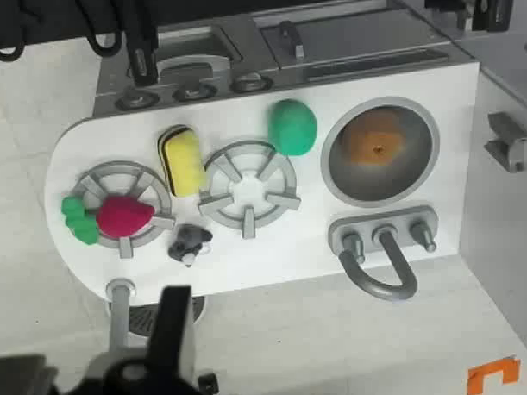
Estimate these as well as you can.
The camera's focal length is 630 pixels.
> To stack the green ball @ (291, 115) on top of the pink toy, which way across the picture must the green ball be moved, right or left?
left
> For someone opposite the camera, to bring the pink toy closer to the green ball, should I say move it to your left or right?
left
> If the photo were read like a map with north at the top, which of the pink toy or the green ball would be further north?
the green ball
